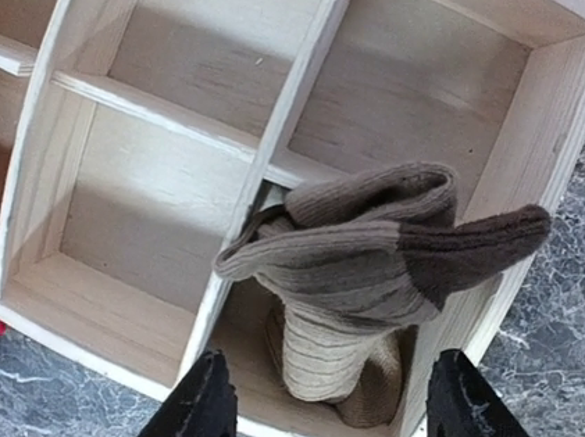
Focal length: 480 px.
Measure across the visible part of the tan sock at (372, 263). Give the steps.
True size ≈ 4.6 cm
Edge pixels: (290, 193), (435, 316)
Apparent size = sqrt((435 - 290)^2 + (316 - 193)^2) = 190 px
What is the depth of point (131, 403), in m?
0.189
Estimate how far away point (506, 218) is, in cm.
8.5
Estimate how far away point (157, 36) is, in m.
0.163
